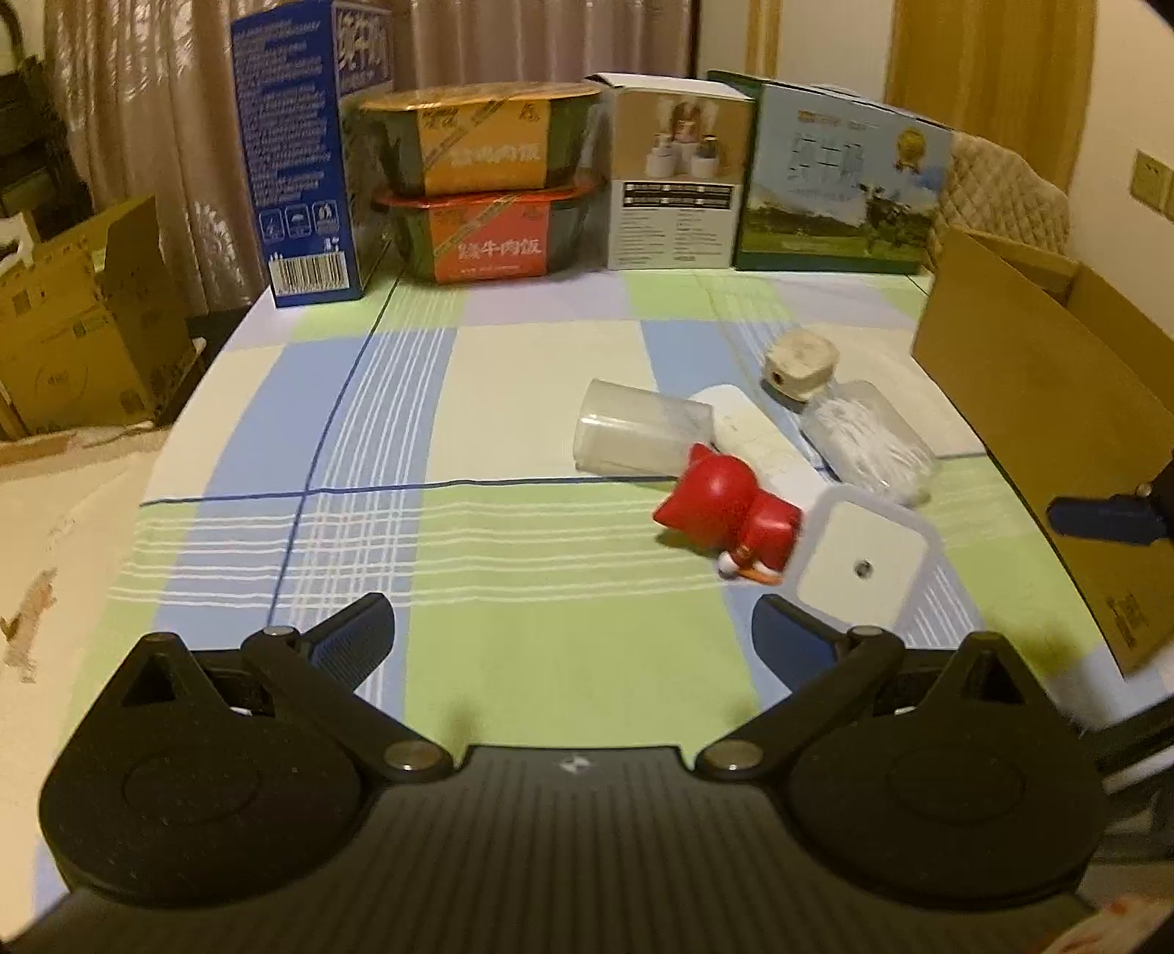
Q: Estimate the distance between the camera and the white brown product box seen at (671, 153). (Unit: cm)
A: 42.5 cm
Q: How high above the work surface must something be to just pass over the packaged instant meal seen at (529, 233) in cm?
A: 8.3 cm
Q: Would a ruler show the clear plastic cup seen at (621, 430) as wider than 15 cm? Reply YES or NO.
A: NO
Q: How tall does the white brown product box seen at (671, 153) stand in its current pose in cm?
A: 17.9 cm
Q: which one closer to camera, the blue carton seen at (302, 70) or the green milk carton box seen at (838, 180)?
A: the blue carton
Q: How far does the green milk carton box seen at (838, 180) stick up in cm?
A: 19.0 cm
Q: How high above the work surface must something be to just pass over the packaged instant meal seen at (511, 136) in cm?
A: 17.5 cm
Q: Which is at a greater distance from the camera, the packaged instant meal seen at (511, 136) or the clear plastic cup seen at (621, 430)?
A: the packaged instant meal
